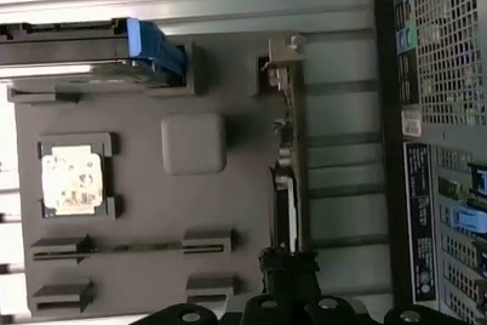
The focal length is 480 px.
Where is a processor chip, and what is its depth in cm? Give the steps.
Location: (72, 170)
Edge pixels: (70, 145), (75, 213)
Apparent size = sqrt((75 - 70)^2 + (213 - 145)^2) = 68 px
Actual size: about 4.9 cm
Distance from the camera = focal length * actual size / apparent size = 480 * 4.9 / 68 = 34.6 cm
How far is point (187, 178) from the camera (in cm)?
35.9
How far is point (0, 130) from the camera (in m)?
0.362
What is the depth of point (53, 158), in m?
0.341
